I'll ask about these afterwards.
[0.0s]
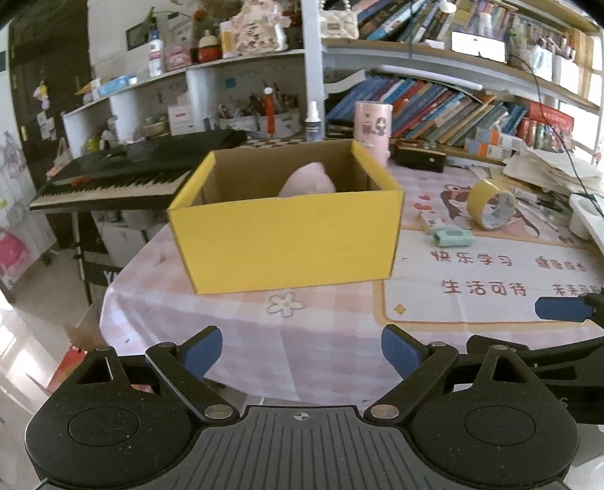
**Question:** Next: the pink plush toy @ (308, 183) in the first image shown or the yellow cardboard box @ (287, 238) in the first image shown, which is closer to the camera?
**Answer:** That would be the yellow cardboard box.

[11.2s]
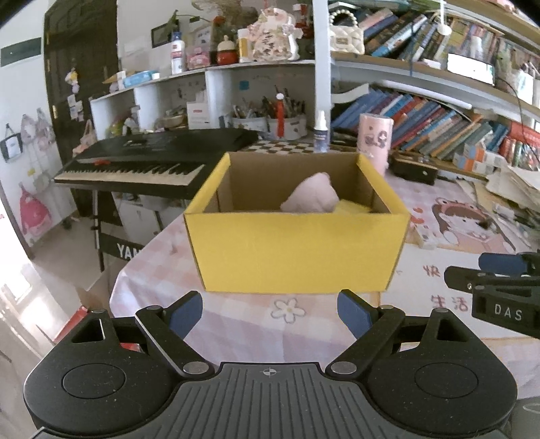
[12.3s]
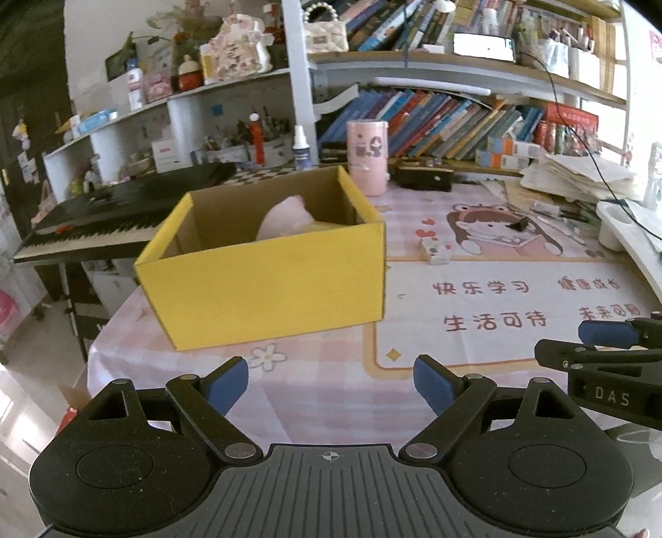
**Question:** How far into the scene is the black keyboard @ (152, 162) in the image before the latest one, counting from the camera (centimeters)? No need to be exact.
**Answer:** The black keyboard @ (152, 162) in the image before the latest one sits about 72 centimetres away.

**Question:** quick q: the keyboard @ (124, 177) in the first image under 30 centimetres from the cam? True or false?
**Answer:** False.

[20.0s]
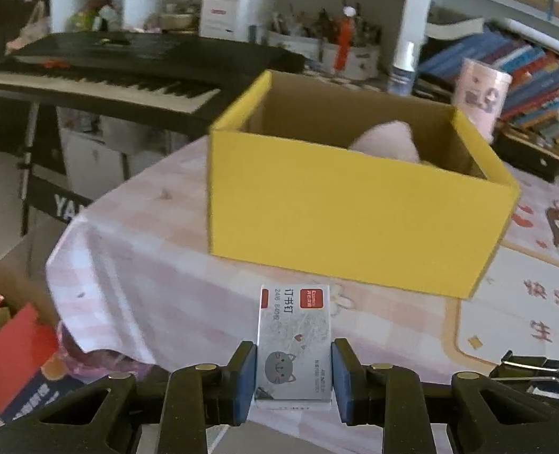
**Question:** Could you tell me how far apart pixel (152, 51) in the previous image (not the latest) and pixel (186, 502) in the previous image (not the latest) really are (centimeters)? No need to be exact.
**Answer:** Just about 132 centimetres.

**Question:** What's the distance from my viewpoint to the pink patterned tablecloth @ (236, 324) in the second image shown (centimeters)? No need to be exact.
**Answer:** The pink patterned tablecloth @ (236, 324) in the second image shown sits about 28 centimetres away.

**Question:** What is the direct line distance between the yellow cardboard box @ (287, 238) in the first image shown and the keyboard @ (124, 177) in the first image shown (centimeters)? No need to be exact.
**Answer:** Roughly 70 centimetres in a straight line.

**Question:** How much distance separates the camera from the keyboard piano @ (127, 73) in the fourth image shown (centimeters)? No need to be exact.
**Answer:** 76 centimetres.

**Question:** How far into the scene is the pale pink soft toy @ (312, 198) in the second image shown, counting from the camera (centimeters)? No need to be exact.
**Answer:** It's roughly 35 centimetres from the lens.

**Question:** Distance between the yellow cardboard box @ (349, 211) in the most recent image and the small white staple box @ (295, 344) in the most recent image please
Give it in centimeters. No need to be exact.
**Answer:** About 17 centimetres apart.

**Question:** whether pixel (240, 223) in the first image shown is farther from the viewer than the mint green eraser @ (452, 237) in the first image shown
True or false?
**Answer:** False.

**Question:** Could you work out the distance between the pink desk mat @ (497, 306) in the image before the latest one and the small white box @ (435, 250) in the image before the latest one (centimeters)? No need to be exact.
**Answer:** Estimated: 12 centimetres.

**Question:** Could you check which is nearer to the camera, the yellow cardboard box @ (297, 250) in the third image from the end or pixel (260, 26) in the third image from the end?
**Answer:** It's the yellow cardboard box @ (297, 250) in the third image from the end.

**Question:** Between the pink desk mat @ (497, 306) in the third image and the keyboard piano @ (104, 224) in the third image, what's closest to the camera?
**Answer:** The pink desk mat.

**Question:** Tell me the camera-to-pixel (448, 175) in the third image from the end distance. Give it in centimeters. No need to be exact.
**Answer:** It's 63 centimetres away.

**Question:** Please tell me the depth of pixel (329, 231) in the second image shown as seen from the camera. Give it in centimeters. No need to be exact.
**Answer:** Estimated at 25 centimetres.

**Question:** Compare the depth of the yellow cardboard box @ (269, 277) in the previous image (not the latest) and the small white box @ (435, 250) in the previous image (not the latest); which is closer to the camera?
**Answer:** The closer one is the yellow cardboard box.

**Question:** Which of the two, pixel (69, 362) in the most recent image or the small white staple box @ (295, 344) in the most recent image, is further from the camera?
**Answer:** Pixel (69, 362) in the most recent image is further away.

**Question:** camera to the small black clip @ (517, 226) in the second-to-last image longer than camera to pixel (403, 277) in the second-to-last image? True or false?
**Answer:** True.

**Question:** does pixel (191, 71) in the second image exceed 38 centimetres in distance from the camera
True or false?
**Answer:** True.

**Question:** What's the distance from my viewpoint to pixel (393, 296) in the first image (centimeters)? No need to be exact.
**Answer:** About 31 centimetres from the camera.

